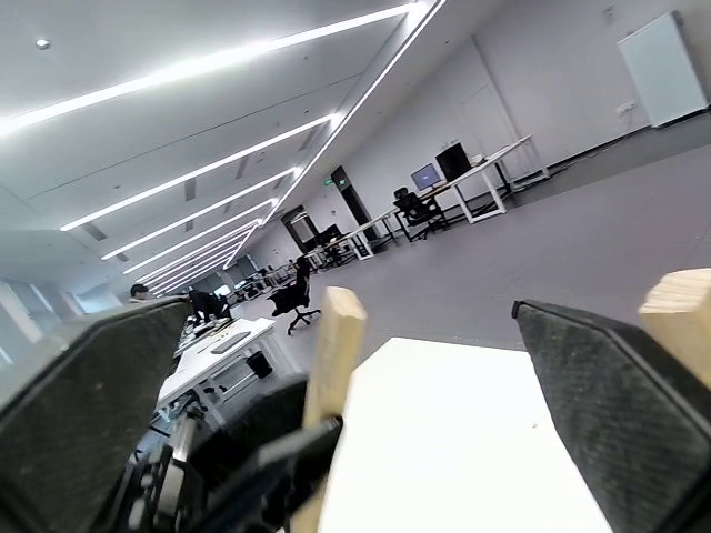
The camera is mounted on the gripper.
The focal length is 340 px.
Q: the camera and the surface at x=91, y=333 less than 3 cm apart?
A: no
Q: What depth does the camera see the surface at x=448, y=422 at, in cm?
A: Approximately 48.3 cm.
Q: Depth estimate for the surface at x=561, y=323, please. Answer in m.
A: Somewhere near 0.079 m.
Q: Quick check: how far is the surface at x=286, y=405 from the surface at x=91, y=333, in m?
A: Around 0.130 m, point to point.
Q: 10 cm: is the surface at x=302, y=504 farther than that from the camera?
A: yes
